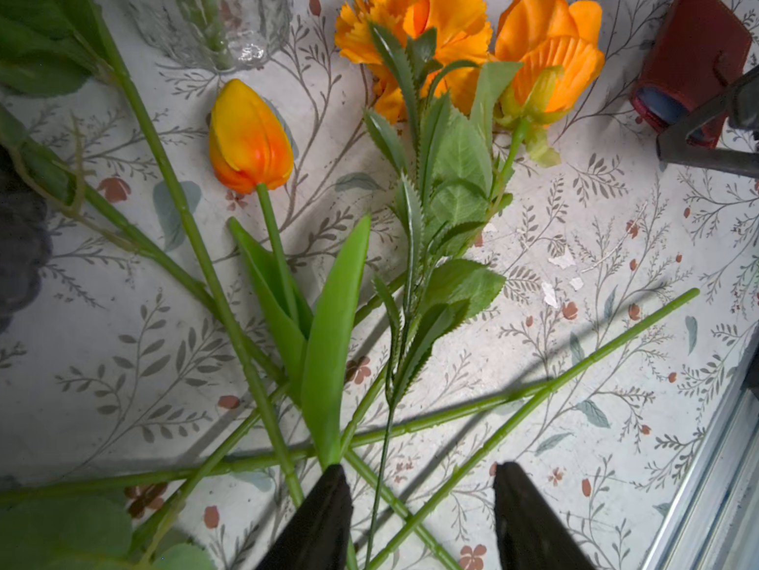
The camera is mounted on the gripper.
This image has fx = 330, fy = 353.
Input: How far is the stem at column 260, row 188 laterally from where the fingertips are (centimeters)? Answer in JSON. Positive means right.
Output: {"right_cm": -7.1}
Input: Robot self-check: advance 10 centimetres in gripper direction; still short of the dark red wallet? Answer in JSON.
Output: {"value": true}
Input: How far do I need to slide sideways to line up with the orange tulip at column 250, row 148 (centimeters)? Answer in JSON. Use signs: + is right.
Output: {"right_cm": -7.2}
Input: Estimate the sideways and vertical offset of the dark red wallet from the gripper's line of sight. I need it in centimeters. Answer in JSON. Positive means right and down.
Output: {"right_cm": 20.2, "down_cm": -12.4}
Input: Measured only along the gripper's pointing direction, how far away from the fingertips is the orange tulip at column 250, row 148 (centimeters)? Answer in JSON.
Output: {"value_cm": 9.0}
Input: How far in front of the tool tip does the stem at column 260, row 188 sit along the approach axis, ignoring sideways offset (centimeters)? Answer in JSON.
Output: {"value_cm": 9.0}
